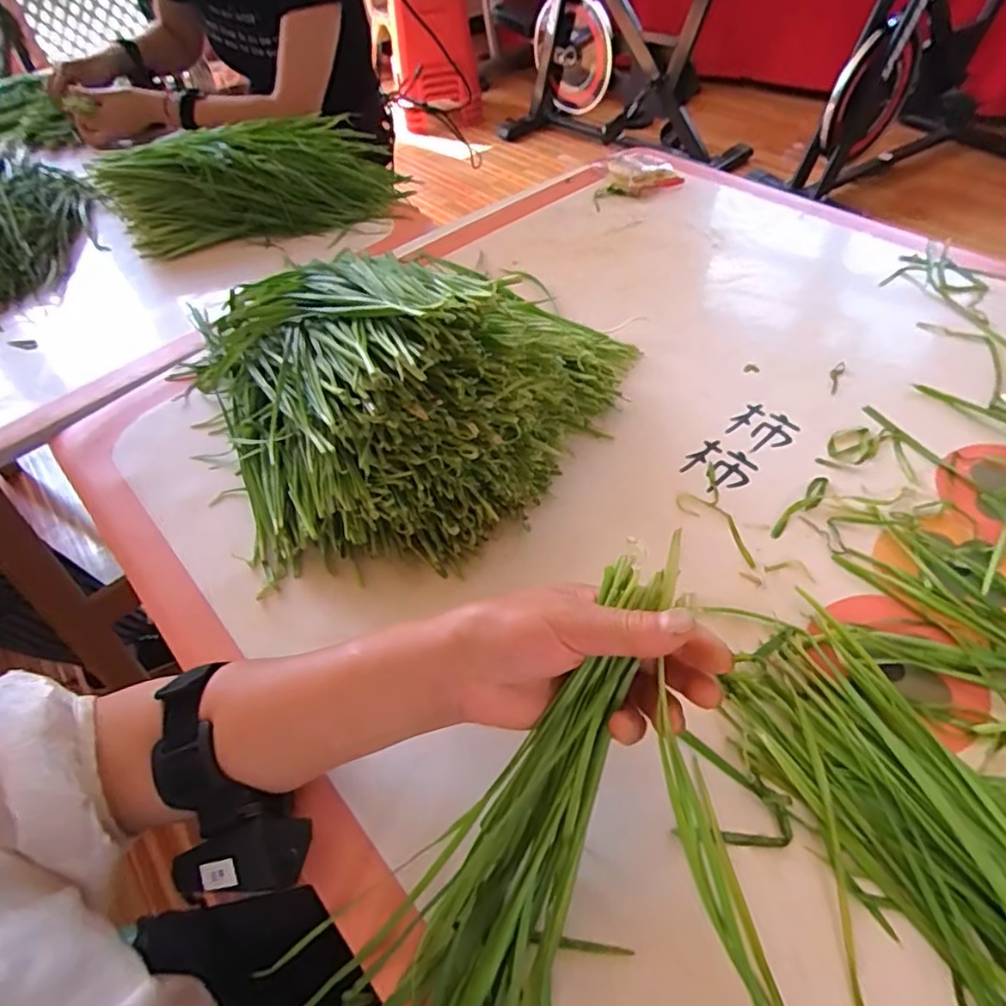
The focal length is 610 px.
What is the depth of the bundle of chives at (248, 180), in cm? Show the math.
Edge pixels: (102, 201), (386, 153)
True span ≈ 35.8 cm
Apparent span = sqrt((386 - 102)^2 + (201 - 153)^2) = 288 px
Distance = focal length * true span / apparent span = 610 * 35.8 / 288 = 75.8 cm
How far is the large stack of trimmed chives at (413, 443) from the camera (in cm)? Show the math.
Edge pixels: (188, 367), (632, 364)
True span ≈ 33.8 cm
Apparent span = sqrt((632 - 188)^2 + (367 - 364)^2) = 444 px
Distance = focal length * true span / apparent span = 610 * 33.8 / 444 = 46.4 cm
